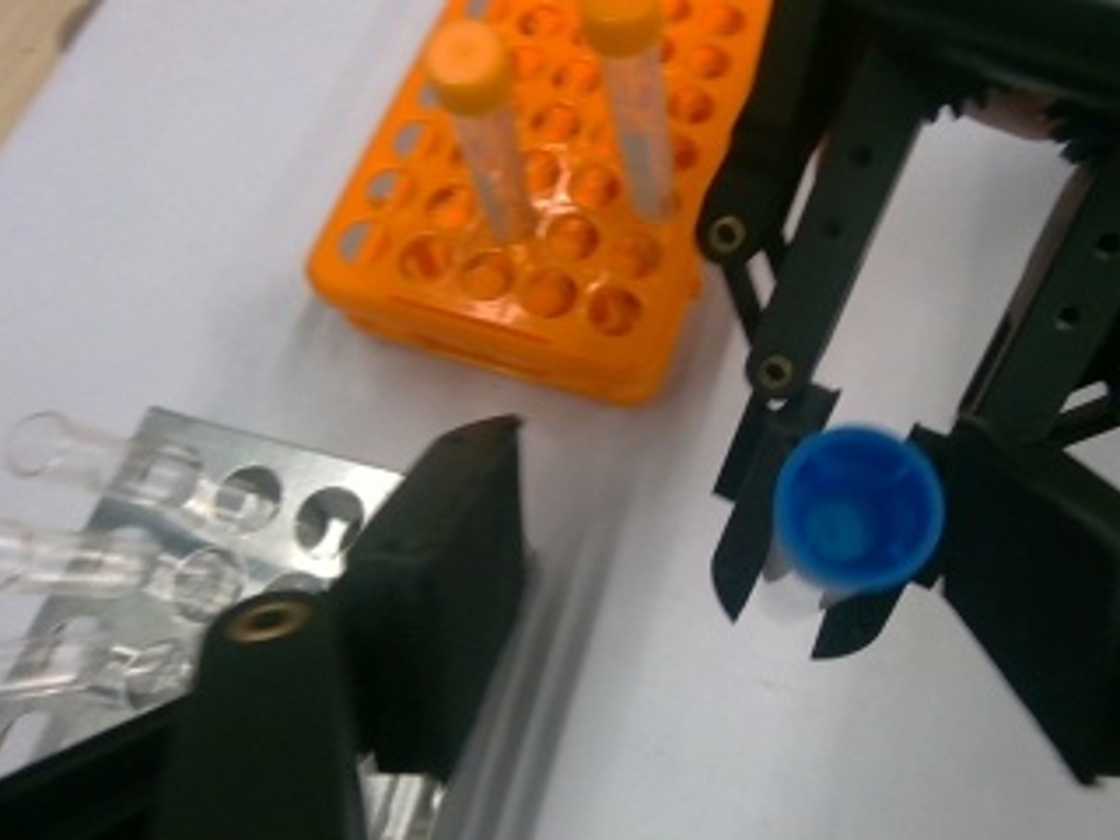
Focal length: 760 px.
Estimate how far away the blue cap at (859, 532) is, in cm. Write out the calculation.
True size ≈ 2.4 cm
Edge pixels: (859, 425), (859, 593)
Apparent size = 593 − 425 = 168 px
Depth = focal length × true size / apparent size = 760 × 2.4 / 168 = 10.9 cm
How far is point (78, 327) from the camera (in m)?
0.297
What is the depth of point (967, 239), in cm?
31.8
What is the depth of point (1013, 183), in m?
0.328
